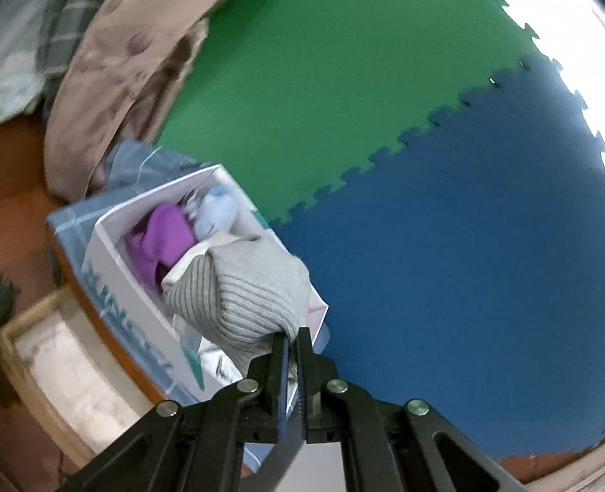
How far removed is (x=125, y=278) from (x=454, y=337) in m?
0.592

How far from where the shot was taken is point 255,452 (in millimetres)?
250

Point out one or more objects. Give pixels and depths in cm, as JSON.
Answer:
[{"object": "grey underwear", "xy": [249, 298], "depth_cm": 10.9}, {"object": "white box", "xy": [126, 276], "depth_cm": 16.8}]

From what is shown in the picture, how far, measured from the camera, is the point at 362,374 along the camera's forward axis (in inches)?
23.04

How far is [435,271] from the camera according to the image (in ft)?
1.535

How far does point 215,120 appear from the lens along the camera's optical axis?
566 millimetres

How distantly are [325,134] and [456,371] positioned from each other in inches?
24.03

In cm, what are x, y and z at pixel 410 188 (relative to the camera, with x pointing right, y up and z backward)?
(20.3, 11.0, -45.2)

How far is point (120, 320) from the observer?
0.203m

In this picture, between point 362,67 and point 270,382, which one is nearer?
point 270,382

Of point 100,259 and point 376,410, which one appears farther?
point 100,259

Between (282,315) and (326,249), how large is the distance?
0.446 metres

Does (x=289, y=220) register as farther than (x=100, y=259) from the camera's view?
Yes

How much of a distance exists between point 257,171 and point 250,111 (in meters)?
0.147

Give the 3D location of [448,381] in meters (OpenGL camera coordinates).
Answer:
(0.365, -0.323, -0.498)

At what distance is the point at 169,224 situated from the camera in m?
0.239

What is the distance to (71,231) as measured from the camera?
19.9cm

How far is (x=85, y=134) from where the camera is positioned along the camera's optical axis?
17.34 inches
